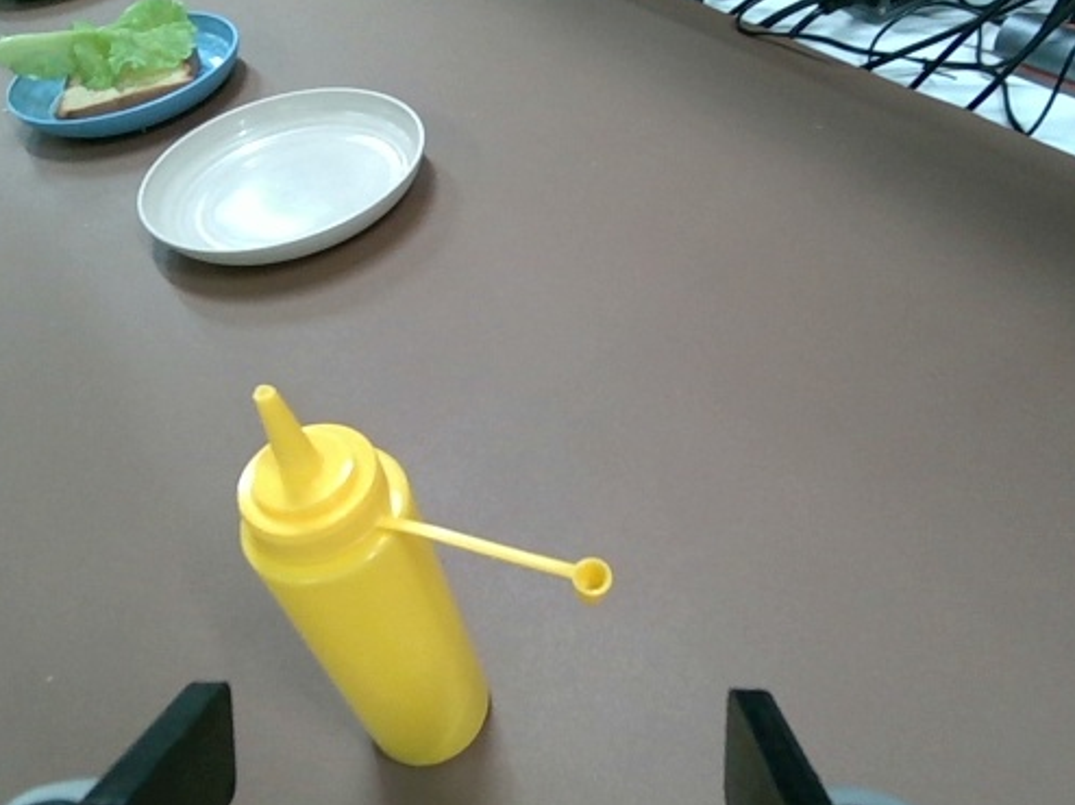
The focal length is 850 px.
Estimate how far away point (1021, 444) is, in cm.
37.8
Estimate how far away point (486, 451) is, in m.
0.413
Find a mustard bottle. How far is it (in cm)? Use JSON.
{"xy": [336, 538], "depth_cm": 21.2}
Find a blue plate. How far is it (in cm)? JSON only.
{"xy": [31, 98], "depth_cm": 69.8}
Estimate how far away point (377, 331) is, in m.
0.483
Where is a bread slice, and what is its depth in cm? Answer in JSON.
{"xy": [81, 103], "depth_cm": 68.6}
